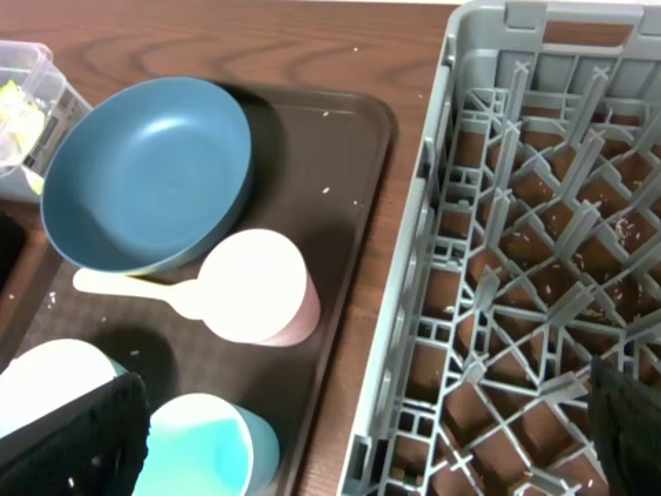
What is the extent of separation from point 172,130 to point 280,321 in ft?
0.932

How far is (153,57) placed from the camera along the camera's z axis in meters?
0.534

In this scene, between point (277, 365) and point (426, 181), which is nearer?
point (426, 181)

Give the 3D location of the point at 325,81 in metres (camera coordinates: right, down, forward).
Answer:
(-0.004, -0.172, 0.462)

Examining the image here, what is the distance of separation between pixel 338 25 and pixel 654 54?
308 mm

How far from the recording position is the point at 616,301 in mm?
313

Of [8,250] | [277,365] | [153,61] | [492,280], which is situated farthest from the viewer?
[153,61]

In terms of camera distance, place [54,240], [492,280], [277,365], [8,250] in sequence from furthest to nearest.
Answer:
[8,250] > [54,240] > [277,365] > [492,280]

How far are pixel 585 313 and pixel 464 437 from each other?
0.125 meters

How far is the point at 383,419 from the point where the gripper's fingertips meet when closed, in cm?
19.1

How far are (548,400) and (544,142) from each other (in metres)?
0.214

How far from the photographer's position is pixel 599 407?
0.083 m

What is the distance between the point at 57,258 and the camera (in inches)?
17.67

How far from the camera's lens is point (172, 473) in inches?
11.81

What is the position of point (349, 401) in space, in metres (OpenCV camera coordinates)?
(0.015, 0.115, 0.335)

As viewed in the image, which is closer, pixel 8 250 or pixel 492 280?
pixel 492 280

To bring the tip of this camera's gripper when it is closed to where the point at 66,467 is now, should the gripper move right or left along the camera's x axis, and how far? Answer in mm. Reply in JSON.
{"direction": "left", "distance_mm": 49}

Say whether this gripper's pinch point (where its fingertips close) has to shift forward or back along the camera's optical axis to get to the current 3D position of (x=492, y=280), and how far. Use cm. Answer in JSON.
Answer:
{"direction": "forward", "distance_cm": 16.9}

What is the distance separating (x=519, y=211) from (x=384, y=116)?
0.155 meters

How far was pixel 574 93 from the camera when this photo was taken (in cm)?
37.5

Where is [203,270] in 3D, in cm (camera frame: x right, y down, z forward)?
(-8.5, 1.5, 30.8)

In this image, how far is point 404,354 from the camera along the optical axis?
311 millimetres

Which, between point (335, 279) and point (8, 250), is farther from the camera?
point (8, 250)

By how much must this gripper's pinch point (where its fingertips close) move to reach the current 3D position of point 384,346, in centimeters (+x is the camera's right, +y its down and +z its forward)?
(2.5, 2.1, 15.5)

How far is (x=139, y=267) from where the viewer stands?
41.2 centimetres

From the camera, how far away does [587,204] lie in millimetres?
259

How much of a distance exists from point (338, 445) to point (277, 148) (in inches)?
10.82
